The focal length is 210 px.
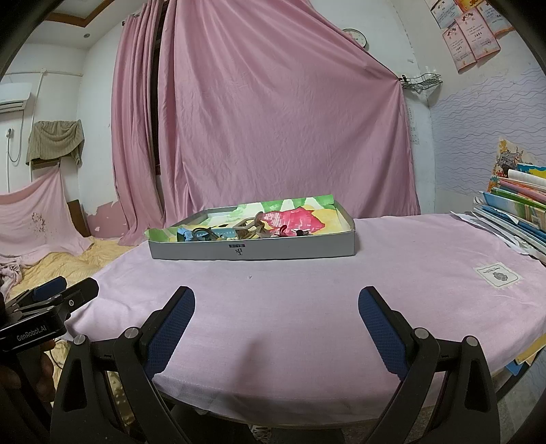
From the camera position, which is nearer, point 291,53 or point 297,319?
point 297,319

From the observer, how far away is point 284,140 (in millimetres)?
1100

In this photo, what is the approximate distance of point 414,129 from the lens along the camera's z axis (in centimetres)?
101.9

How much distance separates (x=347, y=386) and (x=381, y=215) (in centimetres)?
118.3

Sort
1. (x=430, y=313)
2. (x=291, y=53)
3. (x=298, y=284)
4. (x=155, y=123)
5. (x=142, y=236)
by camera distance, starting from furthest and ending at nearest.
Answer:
(x=142, y=236), (x=155, y=123), (x=291, y=53), (x=298, y=284), (x=430, y=313)

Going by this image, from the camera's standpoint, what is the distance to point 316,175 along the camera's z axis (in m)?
1.12

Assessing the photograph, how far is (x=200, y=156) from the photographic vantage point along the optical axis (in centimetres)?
112.1

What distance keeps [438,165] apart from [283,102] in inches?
42.09

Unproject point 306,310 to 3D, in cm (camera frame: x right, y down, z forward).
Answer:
(2.9, 7.4, 18.1)

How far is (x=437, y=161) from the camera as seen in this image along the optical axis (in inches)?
40.02

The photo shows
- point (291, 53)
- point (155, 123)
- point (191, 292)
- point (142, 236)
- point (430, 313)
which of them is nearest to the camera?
point (191, 292)

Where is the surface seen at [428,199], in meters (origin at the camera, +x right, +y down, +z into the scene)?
(1.044, -0.206, 1.131)

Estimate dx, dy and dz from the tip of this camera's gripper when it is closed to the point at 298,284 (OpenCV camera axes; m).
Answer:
(0.025, 0.023, 0.096)

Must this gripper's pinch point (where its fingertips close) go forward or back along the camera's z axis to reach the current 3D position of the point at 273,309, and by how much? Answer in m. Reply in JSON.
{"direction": "forward", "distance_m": 0.059}

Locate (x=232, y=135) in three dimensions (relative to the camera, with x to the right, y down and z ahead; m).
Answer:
(-0.240, -0.552, 1.113)

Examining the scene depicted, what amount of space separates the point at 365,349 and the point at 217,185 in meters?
1.15

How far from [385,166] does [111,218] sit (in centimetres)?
241.5

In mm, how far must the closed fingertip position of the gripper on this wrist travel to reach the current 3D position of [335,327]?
70

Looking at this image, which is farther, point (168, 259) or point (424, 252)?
point (168, 259)

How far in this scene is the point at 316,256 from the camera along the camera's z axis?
280mm

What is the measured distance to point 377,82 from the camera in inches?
35.85

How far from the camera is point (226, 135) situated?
1113 millimetres

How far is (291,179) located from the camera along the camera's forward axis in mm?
1139

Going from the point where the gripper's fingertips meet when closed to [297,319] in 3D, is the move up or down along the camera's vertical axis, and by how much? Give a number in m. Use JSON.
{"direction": "down", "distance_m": 0.041}

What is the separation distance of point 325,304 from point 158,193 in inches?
64.02

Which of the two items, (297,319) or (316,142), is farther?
(316,142)

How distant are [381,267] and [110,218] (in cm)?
234.5
